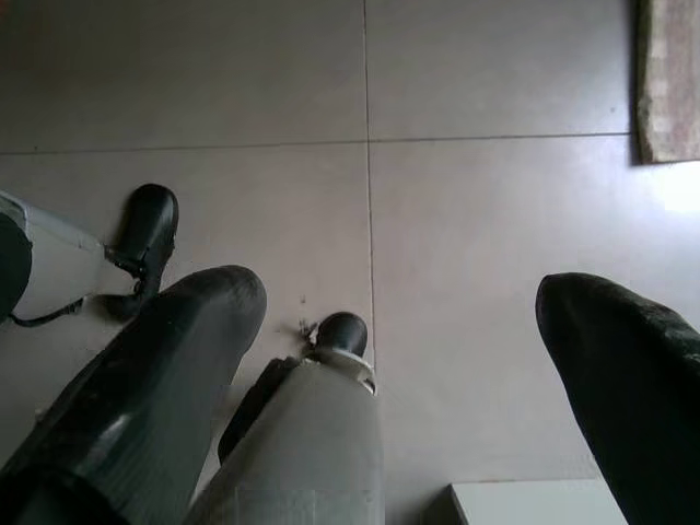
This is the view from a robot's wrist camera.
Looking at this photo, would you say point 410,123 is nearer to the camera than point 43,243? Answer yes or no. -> no
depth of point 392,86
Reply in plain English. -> The distance from the camera to point 392,86 comes out to 60.9cm.
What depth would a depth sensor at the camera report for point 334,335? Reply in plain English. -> The distance from the camera to point 334,335 is 59.5cm.
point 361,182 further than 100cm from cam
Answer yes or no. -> no
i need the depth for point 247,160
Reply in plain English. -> From the lens, point 247,160 is about 61.0cm away.
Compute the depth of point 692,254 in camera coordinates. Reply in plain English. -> The camera sees point 692,254 at a depth of 62.3cm.
